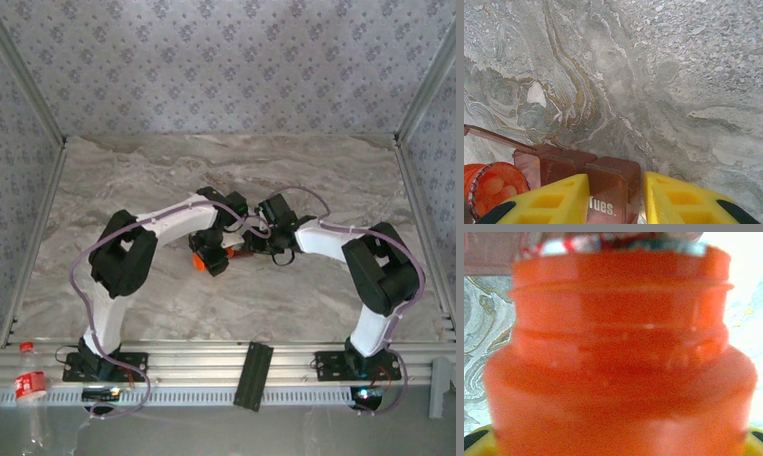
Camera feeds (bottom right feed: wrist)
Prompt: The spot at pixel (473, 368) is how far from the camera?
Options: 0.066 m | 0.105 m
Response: 0.105 m

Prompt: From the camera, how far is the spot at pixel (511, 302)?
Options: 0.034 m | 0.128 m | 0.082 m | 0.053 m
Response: 0.082 m

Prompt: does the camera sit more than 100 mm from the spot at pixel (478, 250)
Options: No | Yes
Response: No

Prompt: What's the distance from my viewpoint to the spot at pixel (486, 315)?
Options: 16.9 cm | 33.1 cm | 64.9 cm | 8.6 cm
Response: 8.6 cm

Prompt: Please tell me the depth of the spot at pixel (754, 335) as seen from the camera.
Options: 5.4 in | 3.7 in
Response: 3.7 in

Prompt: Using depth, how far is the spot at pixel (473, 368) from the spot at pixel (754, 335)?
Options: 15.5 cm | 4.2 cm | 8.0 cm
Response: 15.5 cm

